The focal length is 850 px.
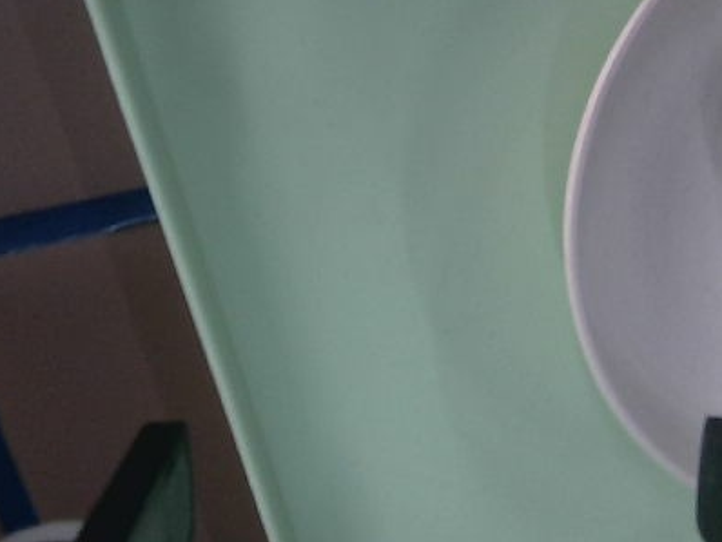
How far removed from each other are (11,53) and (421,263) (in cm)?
11.8

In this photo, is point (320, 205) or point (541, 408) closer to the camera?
point (320, 205)

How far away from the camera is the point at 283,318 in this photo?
0.23 meters

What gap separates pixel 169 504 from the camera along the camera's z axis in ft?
0.44

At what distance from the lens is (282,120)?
21.9cm

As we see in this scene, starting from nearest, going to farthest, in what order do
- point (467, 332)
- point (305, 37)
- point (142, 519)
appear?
point (142, 519) < point (305, 37) < point (467, 332)

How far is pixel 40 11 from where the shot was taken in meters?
0.20

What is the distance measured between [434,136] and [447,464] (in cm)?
9.8

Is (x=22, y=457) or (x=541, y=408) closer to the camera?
(x=22, y=457)

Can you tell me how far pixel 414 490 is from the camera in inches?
10.05

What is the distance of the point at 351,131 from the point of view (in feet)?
0.73

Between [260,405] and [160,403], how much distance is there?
2.7 cm

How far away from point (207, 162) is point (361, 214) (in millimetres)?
43

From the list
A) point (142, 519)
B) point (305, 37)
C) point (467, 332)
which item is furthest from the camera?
point (467, 332)

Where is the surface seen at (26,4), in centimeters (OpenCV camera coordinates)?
(-8.1, -6.4, 20.4)

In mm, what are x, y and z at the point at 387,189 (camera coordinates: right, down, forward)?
(7, -22, 229)

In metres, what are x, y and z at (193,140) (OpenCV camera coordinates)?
(-0.043, -0.033, 0.216)

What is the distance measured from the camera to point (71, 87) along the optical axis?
0.691 ft

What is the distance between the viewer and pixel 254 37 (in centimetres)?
21.2

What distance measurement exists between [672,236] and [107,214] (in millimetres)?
156

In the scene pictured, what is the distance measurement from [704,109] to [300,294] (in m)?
0.12

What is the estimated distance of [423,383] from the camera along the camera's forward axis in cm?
24.6

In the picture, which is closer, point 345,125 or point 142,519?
point 142,519
